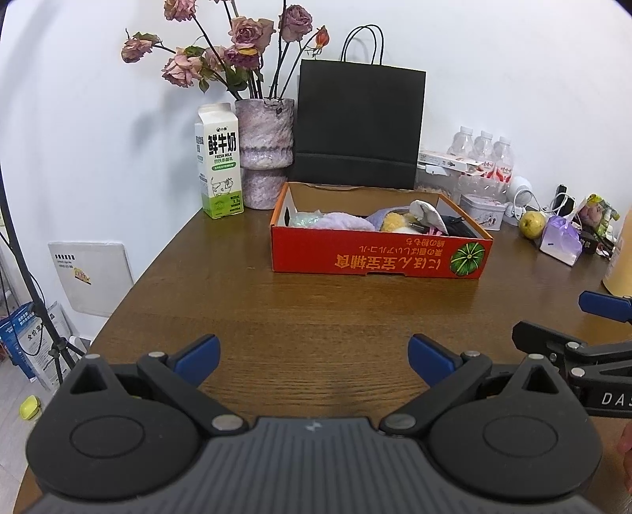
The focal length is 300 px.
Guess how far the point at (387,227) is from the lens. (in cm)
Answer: I'd say 44.8 cm.
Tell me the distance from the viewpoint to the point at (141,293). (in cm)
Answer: Roughly 35.3 cm.
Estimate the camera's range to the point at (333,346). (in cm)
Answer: That's 29.4 cm.
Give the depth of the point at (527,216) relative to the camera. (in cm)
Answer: The camera is 56.3 cm from the point at (527,216).
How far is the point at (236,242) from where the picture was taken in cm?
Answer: 48.4 cm from the camera.
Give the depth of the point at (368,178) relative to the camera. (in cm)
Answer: Somewhere near 58.0 cm.
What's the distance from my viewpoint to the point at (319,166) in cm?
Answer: Around 57.6 cm.
